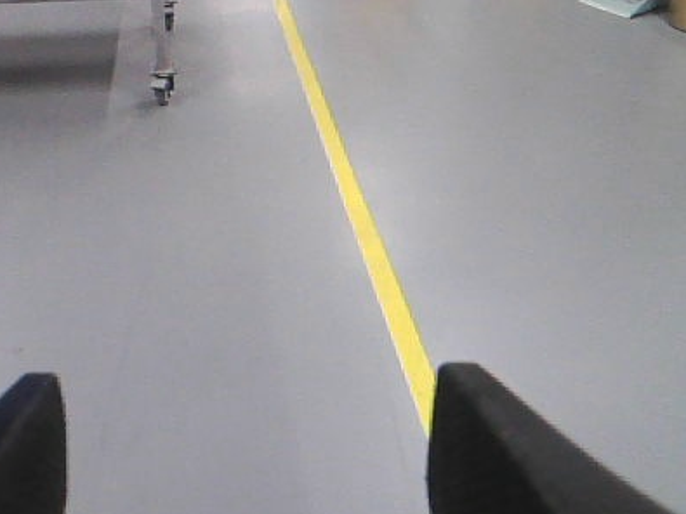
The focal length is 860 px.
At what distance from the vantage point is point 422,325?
1711mm

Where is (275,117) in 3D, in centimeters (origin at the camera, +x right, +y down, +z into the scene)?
(-21.2, -43.9, 265.4)

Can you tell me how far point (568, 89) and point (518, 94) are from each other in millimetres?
178

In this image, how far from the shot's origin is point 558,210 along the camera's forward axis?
2.234 m

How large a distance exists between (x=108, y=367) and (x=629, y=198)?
1.426 metres

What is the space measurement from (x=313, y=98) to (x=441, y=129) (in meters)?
0.453

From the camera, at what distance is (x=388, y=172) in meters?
2.378

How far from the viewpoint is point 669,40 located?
3.280m

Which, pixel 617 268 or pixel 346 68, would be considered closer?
pixel 617 268

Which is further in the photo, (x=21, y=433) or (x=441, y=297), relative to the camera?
(x=441, y=297)

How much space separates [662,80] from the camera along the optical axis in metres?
2.954

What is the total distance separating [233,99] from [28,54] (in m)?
0.898

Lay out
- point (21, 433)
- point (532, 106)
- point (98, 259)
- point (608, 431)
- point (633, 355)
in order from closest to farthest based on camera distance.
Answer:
point (21, 433) < point (608, 431) < point (633, 355) < point (98, 259) < point (532, 106)

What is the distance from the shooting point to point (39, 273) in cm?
192.0

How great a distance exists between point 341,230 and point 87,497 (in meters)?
1.006

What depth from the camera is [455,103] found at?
2.773m

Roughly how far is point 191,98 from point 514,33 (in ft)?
4.307

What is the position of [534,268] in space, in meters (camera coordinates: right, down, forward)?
(0.407, 0.023, 1.906)

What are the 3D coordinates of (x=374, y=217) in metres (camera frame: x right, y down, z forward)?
(0.077, -0.099, 2.172)

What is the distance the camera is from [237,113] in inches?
105.24

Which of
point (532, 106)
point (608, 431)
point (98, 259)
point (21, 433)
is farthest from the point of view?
point (532, 106)

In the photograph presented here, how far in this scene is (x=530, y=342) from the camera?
1.686 m

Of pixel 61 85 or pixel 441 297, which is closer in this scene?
pixel 441 297
